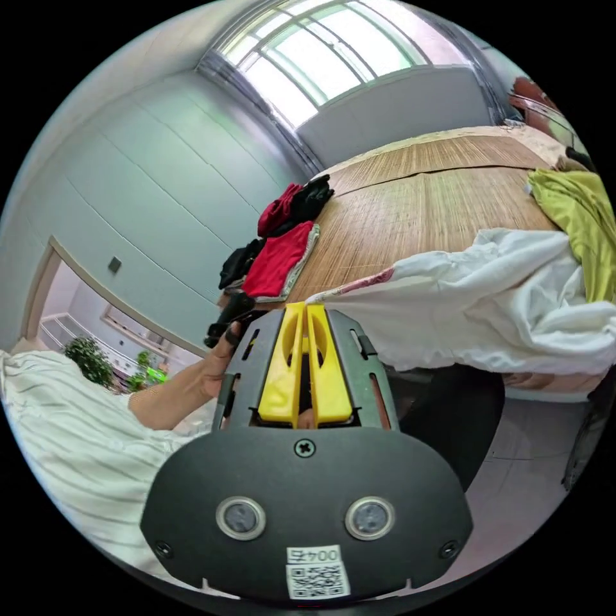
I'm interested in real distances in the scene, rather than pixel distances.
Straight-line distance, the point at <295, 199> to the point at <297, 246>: 43 centimetres.
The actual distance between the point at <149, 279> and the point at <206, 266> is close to 63 centimetres.
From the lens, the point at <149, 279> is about 131 centimetres away.
